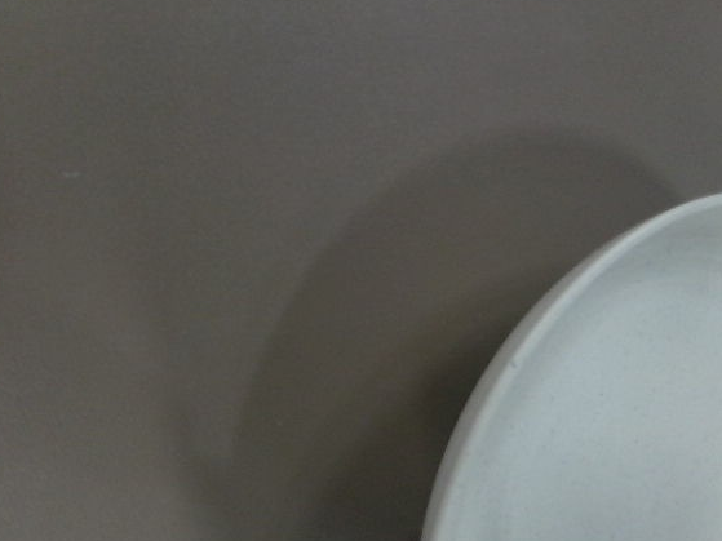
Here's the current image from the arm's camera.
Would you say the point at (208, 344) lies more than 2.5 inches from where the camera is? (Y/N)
Y

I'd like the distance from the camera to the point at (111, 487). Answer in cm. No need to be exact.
14 centimeters

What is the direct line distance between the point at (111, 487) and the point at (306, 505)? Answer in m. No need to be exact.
0.05 meters

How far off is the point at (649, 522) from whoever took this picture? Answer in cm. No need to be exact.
19 centimeters

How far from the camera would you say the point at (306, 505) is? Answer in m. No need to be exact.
0.16 meters

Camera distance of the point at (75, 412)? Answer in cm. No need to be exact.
14 centimeters

